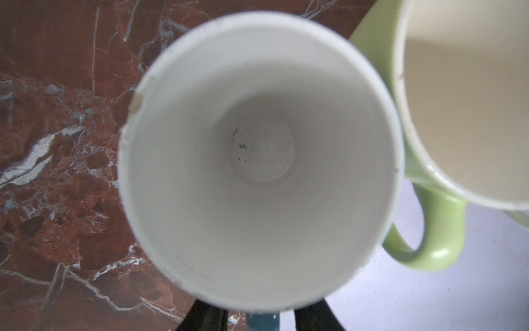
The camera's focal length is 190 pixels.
Operator: How would you describe where the handle at (438, 253) is, relative to the fingers, on all three gripper axes in centimeters?
Robot: Right: 6.6 cm, up: 2.9 cm, back: 1.4 cm
